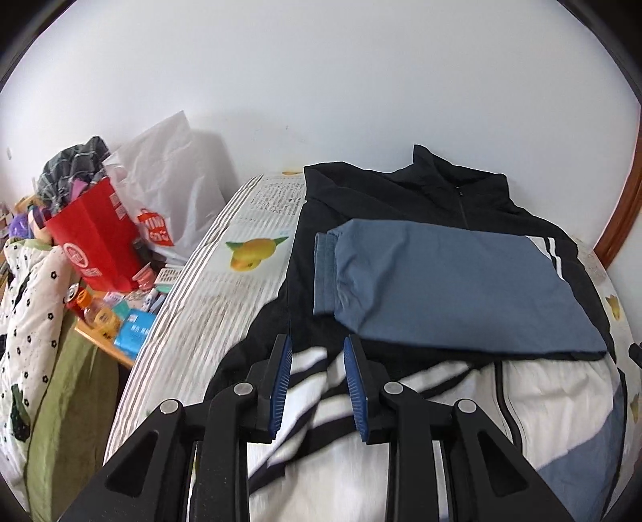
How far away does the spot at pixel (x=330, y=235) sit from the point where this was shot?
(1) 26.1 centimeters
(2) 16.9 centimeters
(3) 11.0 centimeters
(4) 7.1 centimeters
(1) 26.1 centimeters
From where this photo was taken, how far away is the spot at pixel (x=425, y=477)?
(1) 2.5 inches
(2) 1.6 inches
(2) 1.6 inches
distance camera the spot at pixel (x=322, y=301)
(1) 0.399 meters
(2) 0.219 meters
(2) 0.219 meters
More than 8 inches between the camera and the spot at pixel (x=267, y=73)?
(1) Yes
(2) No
(1) Yes
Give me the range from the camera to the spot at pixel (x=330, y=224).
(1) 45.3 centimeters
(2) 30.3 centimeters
(2) 30.3 centimeters
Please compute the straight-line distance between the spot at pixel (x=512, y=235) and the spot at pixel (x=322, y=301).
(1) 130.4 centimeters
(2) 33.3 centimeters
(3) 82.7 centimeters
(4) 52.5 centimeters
(2) 33.3 centimeters
